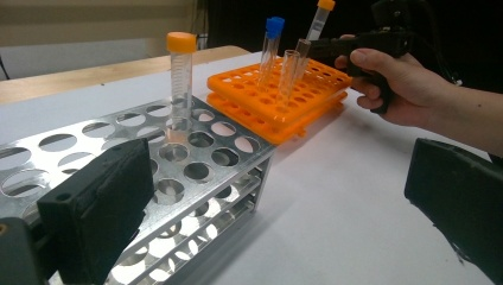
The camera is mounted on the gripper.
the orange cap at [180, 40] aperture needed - 20 millimeters
